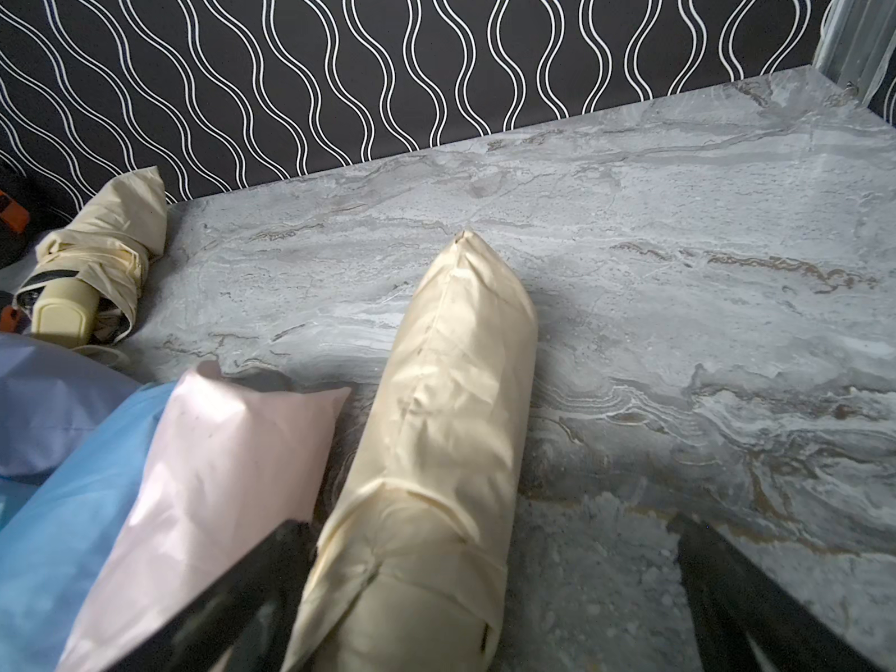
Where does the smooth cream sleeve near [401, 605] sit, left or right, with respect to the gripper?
Left, I think.

